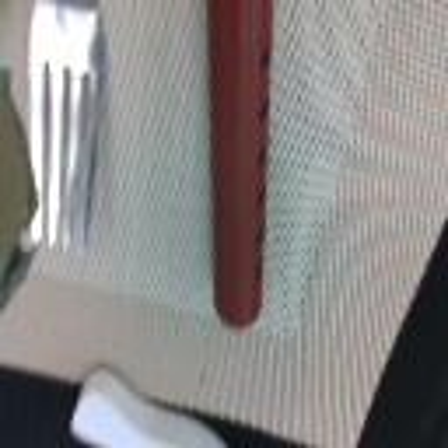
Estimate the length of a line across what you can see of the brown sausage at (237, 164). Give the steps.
Physical size ≈ 1.9 cm
Opposite edges: (211, 164), (264, 164)
Size in the image = 264 - 211 = 53 px
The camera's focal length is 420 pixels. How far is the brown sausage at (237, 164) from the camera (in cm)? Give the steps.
Distance = focal length * physical size / size in the image = 420 * 1.9 / 53 = 15.1 cm
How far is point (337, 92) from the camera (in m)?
0.152
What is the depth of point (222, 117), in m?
0.144
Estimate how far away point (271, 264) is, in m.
0.177
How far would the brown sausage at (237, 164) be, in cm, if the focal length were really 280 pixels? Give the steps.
Distance = focal length * physical size / size in the image = 280 * 1.9 / 53 = 10.0 cm
